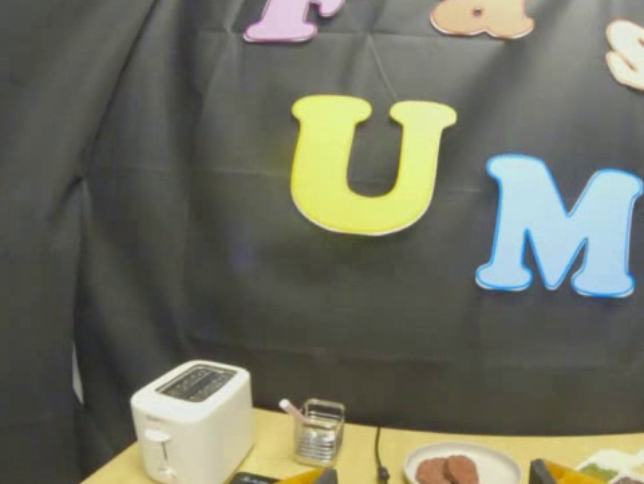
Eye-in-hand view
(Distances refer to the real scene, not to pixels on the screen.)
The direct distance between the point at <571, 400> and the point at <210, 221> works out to 97cm.
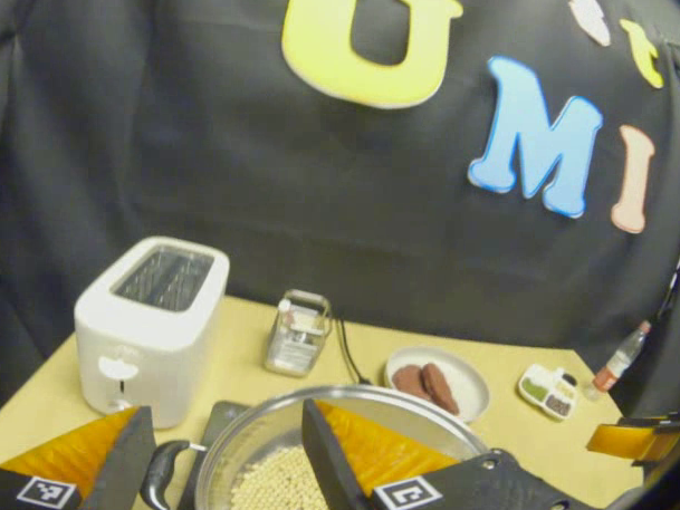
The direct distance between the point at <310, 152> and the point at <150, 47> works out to 38cm.
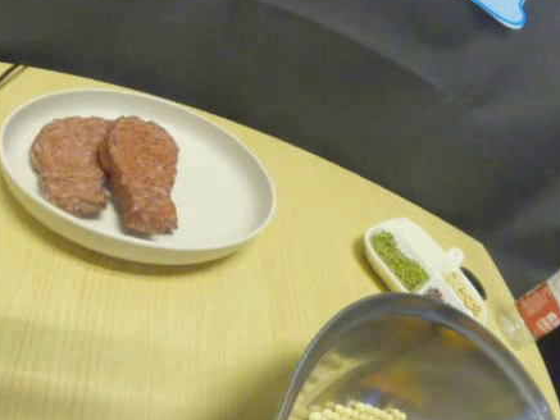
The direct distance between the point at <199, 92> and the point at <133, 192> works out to 30cm.
